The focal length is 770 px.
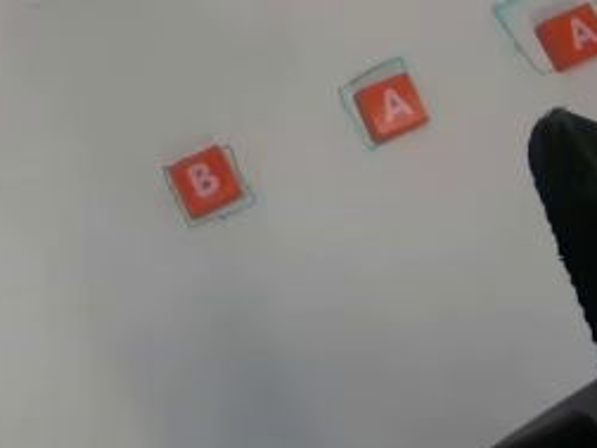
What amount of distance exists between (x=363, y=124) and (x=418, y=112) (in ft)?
0.099

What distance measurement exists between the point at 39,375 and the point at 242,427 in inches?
4.33

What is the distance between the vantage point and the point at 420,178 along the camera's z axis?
44.4 centimetres

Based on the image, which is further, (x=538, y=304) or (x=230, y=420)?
(x=538, y=304)

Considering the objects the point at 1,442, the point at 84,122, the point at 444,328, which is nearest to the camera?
the point at 1,442

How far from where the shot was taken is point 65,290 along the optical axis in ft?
1.310

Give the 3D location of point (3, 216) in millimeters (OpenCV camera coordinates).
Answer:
(-159, -3, 397)

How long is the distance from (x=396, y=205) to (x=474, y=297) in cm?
6.5

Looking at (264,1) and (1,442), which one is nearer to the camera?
(1,442)

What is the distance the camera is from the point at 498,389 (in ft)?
1.441

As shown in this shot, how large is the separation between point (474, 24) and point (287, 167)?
142 mm

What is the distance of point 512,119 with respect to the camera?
459mm

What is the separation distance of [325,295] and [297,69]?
0.127 m

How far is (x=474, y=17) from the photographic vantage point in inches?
18.19

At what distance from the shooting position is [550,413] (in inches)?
19.76

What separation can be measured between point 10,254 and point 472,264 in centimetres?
25.3

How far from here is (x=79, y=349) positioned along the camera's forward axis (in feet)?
1.304

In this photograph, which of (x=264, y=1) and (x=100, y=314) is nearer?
(x=100, y=314)

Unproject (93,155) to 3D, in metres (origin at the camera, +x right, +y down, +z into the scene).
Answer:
(-0.113, -0.038, 0.410)

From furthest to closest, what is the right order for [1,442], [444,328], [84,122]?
[444,328]
[84,122]
[1,442]

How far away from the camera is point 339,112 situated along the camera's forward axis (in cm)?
44.0

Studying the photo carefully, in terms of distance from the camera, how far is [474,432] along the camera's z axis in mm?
433

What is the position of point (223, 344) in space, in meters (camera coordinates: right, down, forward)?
(-0.041, 0.064, 0.413)
